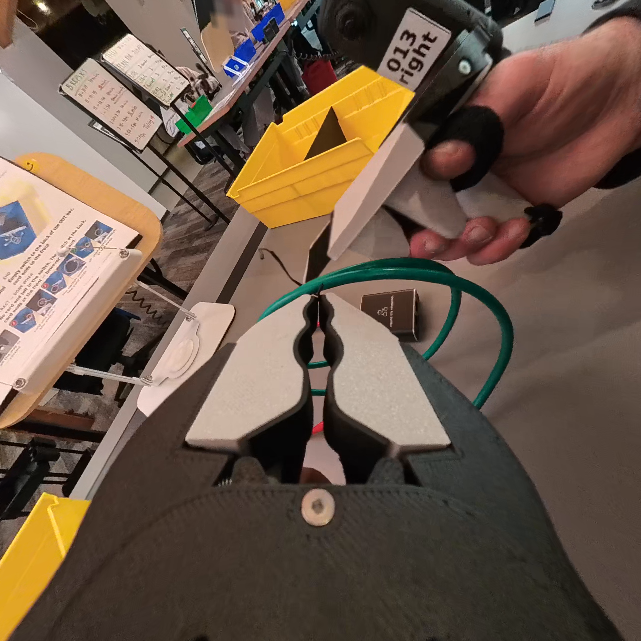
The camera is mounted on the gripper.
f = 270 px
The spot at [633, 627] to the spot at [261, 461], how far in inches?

8.4

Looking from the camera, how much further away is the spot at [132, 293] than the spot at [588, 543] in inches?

127.7

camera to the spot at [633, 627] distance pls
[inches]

5.2

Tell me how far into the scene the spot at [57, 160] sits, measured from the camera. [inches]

15.2

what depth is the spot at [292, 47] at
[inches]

105.7

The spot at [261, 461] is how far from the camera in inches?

2.6

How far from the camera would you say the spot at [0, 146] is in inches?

117.6

